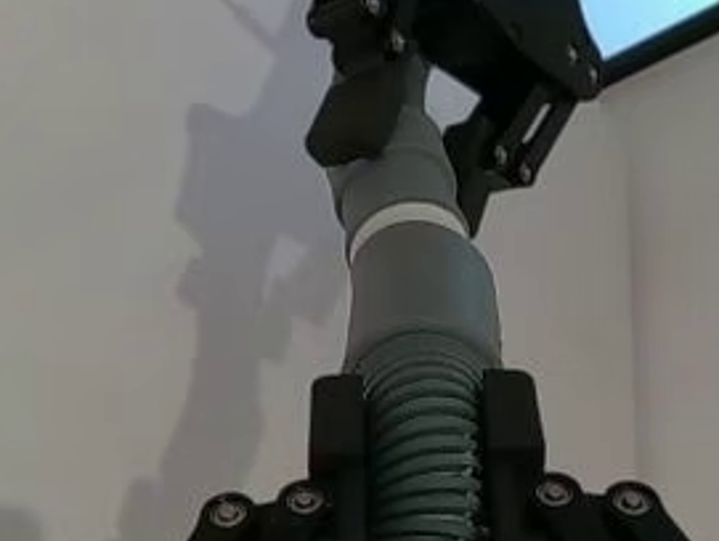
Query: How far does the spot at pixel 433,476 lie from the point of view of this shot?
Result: 161 mm
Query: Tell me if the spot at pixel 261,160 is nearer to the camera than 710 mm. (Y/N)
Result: Y
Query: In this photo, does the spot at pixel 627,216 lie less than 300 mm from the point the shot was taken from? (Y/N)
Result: N
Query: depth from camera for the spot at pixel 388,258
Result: 191 mm
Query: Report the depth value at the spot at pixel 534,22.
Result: 267 mm
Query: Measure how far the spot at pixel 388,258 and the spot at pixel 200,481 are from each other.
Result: 201 mm
